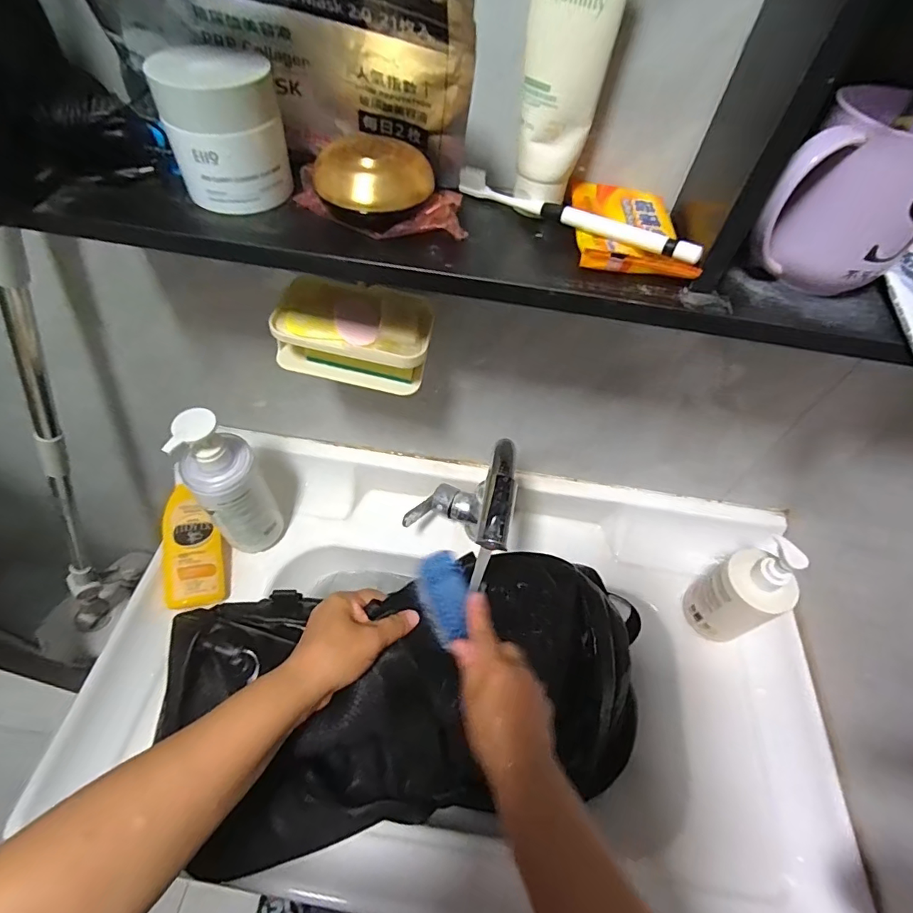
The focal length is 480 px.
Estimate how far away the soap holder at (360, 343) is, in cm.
43.9
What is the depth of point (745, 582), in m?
0.528
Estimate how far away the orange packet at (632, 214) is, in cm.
33.0
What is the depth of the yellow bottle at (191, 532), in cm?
61.5
